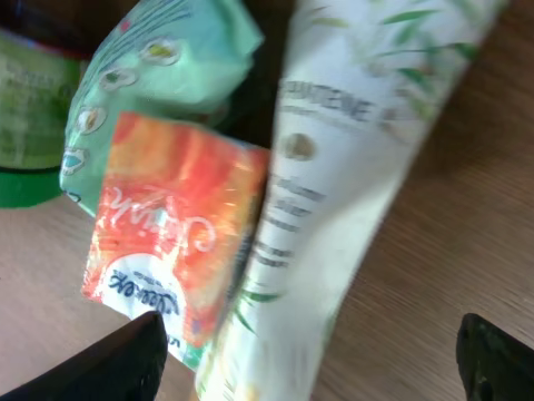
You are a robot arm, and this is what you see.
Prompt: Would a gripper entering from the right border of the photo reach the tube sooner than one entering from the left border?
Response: yes

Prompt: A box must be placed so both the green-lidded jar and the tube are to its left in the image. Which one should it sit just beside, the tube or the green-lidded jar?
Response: the tube

